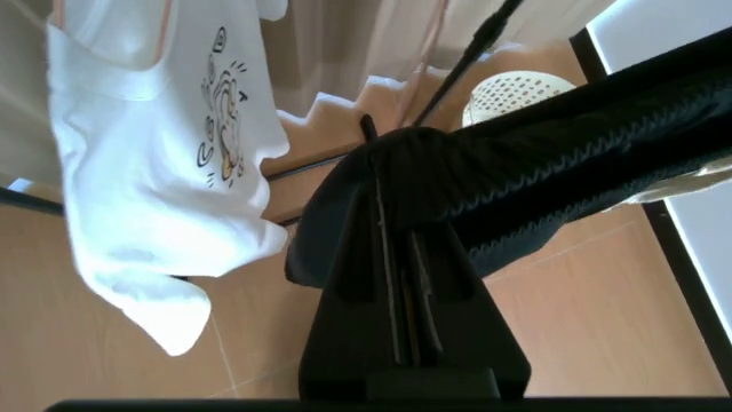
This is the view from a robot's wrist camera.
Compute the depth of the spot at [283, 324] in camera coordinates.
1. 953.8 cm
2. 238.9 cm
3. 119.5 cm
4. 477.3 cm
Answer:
3. 119.5 cm
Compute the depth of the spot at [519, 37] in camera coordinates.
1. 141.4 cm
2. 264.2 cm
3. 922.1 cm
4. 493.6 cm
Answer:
1. 141.4 cm
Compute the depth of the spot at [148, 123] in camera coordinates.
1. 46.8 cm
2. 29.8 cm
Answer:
2. 29.8 cm
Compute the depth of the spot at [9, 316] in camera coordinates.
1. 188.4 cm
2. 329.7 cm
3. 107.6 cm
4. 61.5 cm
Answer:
3. 107.6 cm
